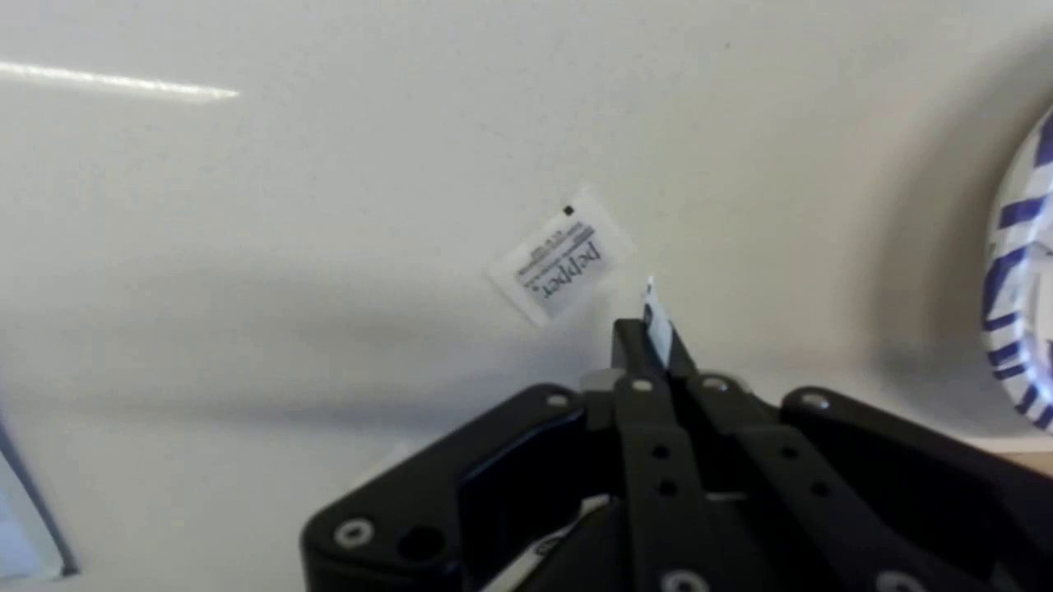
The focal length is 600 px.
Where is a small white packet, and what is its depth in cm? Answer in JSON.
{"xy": [658, 324], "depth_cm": 16.0}
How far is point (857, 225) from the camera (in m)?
0.191
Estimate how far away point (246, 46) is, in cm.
15.1
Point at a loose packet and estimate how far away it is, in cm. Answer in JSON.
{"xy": [563, 263], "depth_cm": 18.4}
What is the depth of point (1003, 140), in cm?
18.5
